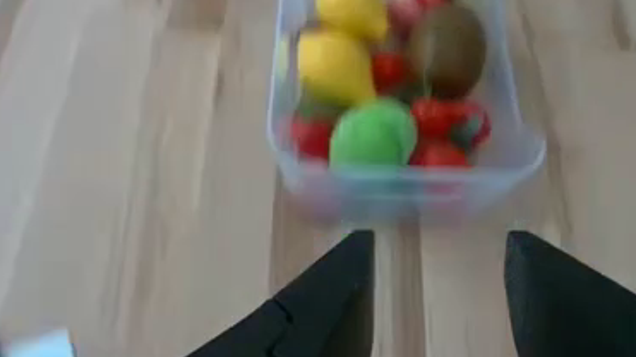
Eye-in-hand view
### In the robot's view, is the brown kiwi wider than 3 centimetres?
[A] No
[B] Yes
B

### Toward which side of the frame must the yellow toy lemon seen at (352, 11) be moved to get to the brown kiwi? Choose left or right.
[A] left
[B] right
B

